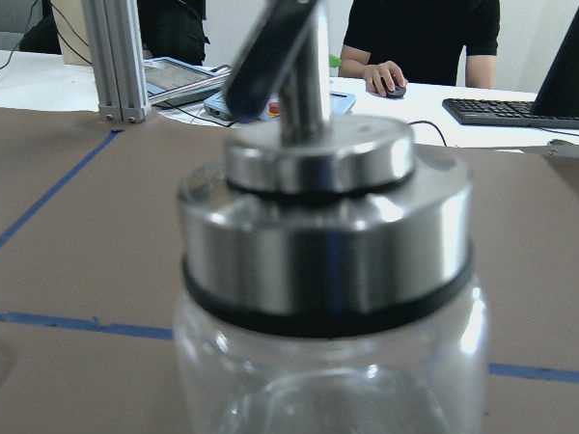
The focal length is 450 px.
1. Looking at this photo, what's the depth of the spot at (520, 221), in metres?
0.489 m.
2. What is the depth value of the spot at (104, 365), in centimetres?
30.7 cm.
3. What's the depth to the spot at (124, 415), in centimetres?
27.7 cm.
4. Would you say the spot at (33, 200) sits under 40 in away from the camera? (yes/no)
Yes.
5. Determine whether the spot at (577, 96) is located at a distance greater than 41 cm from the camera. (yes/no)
Yes.
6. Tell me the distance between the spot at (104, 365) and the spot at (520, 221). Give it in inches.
17.1 in.
